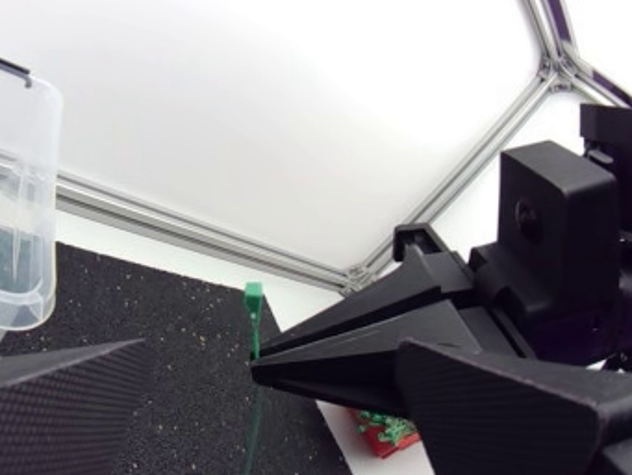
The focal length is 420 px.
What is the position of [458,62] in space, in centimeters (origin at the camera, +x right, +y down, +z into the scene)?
(27.8, -33.0, 72.1)

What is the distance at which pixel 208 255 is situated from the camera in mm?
706

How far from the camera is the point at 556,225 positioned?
122 millimetres

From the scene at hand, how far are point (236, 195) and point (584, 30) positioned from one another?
759mm

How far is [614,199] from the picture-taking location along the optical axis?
0.116 meters

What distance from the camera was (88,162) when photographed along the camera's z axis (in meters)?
0.530

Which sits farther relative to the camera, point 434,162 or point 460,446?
point 434,162

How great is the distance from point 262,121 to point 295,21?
16.6cm

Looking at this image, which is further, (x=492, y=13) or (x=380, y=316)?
(x=492, y=13)

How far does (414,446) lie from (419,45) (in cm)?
71.7

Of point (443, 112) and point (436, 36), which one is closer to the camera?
point (436, 36)

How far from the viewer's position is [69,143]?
495 millimetres

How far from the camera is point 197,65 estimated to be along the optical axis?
514mm

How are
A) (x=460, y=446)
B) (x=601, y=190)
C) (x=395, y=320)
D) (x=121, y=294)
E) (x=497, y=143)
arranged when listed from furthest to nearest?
(x=497, y=143)
(x=121, y=294)
(x=395, y=320)
(x=601, y=190)
(x=460, y=446)

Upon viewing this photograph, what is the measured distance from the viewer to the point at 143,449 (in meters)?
0.333

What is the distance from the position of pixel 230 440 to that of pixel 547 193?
0.416m

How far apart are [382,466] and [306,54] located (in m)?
0.644

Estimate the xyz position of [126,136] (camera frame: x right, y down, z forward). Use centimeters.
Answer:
(-26.3, -14.3, 53.5)

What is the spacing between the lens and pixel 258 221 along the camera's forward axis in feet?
2.547

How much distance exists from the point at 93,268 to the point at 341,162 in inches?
18.68

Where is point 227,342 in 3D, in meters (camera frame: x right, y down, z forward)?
(-0.119, 0.143, 0.550)

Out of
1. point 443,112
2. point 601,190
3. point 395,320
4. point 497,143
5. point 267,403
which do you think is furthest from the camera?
point 497,143

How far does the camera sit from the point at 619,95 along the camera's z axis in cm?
70.1
